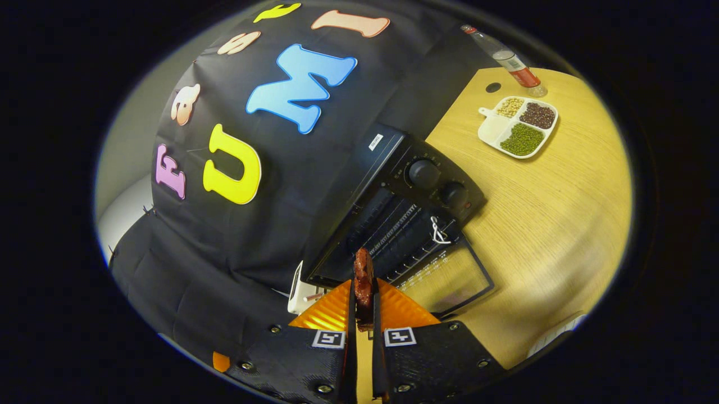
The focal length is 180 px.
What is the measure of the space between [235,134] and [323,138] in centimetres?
34.3

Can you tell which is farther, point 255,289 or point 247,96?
point 255,289

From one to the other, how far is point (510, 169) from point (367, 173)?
23.5cm

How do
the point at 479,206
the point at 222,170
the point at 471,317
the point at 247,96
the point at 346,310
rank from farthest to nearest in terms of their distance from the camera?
the point at 222,170
the point at 247,96
the point at 479,206
the point at 471,317
the point at 346,310

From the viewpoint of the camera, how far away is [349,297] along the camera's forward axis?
0.338ft

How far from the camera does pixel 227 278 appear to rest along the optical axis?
0.731 metres

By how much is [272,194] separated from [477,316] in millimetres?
732

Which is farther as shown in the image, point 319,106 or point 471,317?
point 319,106

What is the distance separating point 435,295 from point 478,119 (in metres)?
0.435

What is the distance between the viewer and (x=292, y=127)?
506mm

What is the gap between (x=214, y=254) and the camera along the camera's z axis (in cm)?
71.6

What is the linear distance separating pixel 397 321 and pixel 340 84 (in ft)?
1.995

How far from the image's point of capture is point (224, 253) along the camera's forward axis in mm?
724

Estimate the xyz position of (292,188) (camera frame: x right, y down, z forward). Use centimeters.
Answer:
(-25.5, -7.5, 63.1)

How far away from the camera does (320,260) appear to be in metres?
0.285

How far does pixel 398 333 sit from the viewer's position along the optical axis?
0.197 feet

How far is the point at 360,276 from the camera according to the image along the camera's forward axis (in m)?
0.112

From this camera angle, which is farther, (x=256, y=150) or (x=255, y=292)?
(x=255, y=292)

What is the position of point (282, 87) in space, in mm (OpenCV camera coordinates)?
(-252, -429, 415)

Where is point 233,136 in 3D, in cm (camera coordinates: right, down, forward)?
(-46.9, -29.2, 49.1)

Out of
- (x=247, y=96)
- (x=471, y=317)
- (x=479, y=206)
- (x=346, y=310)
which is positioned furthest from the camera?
(x=247, y=96)

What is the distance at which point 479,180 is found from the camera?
27.5 centimetres

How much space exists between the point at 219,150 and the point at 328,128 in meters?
0.453
